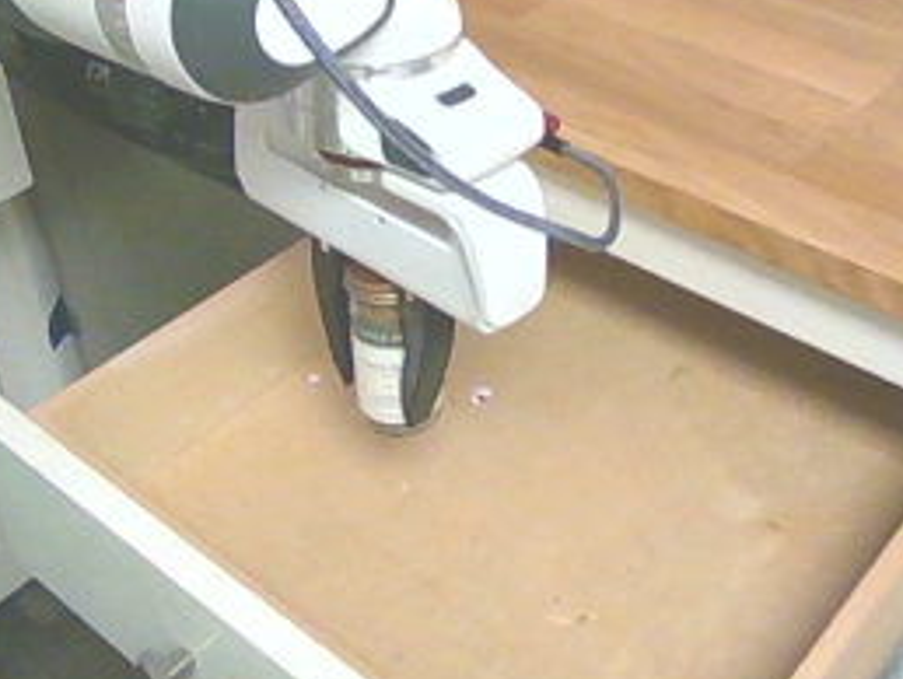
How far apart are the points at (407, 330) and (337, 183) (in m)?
0.084
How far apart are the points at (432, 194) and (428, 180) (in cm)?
0.7
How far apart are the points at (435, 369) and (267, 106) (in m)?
0.162
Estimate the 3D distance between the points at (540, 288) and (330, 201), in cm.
12.2
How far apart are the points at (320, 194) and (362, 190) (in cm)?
3.4
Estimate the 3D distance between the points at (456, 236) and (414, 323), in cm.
8.2
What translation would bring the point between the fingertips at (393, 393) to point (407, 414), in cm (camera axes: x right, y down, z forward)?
1.0, 0.7, -2.4
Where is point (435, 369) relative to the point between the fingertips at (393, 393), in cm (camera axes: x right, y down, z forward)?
2.5, -1.9, -3.3
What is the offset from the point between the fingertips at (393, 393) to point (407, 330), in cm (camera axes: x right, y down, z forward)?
1.2, -4.2, -5.2
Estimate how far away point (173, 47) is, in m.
0.519
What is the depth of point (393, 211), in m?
0.657
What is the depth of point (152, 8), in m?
0.517
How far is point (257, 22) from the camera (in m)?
0.516
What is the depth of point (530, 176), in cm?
62.8
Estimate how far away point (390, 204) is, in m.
0.660
